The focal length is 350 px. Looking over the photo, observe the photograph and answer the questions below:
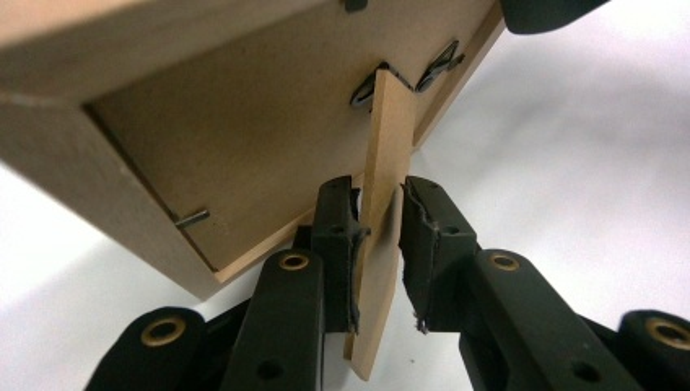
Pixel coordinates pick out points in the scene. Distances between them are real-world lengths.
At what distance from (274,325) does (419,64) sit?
0.294 ft

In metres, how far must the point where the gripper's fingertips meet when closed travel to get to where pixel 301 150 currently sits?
0.029

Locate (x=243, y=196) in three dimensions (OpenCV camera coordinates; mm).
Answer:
(-28, 0, 99)

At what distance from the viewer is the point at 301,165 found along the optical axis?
0.359 feet

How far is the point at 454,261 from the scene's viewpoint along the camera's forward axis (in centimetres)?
6.6

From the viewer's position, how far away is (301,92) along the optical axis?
0.082 meters

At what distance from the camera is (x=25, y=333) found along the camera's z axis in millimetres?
124

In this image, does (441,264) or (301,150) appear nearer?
(441,264)

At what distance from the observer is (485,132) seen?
0.188 m

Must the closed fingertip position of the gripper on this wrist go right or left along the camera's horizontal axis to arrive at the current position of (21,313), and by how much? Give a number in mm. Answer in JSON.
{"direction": "left", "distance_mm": 127}

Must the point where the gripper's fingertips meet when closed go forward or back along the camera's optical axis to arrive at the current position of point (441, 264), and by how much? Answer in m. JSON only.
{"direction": "back", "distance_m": 0.046}

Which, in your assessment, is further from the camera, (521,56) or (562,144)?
(521,56)

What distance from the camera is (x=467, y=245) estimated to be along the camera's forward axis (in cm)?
6.4

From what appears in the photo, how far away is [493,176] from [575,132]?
62mm

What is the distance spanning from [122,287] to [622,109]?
0.883 ft

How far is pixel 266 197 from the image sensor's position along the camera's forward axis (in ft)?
0.358

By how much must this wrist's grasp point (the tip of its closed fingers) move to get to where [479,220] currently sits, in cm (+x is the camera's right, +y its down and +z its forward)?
(5.0, 0.9, 4.7)

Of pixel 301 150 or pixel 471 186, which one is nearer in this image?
pixel 301 150

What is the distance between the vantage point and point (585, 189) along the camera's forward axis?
17.1 centimetres

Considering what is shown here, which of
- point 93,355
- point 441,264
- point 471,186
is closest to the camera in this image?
point 441,264

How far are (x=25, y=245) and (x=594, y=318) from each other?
0.229 m

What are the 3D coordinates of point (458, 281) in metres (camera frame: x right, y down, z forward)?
(0.022, 0.016, 0.067)

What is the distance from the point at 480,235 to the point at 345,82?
0.099 metres

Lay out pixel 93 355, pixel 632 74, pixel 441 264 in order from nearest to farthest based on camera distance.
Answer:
1. pixel 441 264
2. pixel 93 355
3. pixel 632 74

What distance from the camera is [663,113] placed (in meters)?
0.204

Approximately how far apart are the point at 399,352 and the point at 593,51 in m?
0.233

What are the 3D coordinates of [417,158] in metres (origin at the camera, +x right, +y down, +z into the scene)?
(0.036, -0.018, 0.175)
